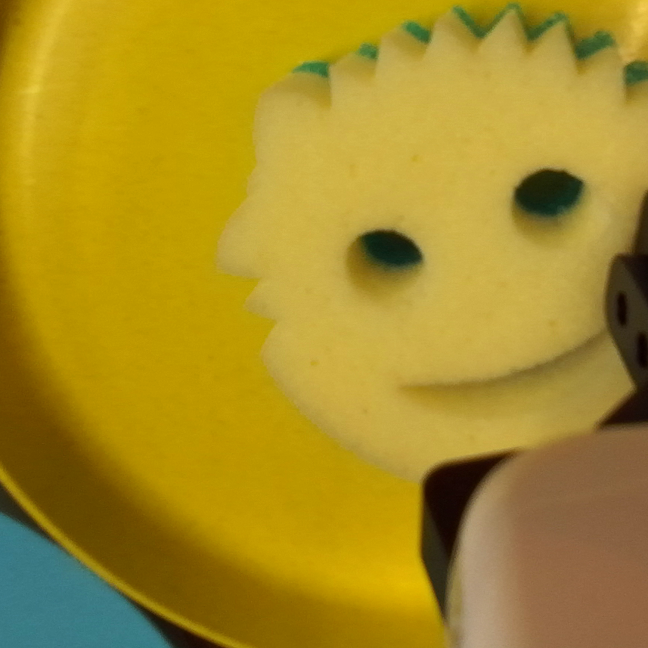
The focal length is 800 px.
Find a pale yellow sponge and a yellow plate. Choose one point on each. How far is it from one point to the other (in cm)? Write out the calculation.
Pale yellow sponge: at (464, 269), depth ≈ 16.1 cm
Yellow plate: at (130, 466), depth ≈ 22.5 cm
Gap in the image plane ≈ 10.2 cm
Depth gap = 22.5 - 16.1 = 6.4 cm
Distance = √(gap in the image plane² + depth gap²) = √(10.2² + 6.4²) = 12.0 cm
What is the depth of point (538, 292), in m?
0.161
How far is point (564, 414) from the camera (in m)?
0.171
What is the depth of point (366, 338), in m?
0.167
